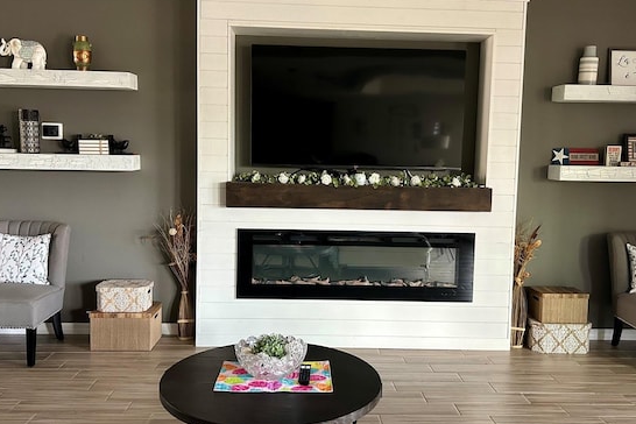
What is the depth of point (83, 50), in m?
3.873
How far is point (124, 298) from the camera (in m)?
3.832
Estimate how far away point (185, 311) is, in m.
4.082
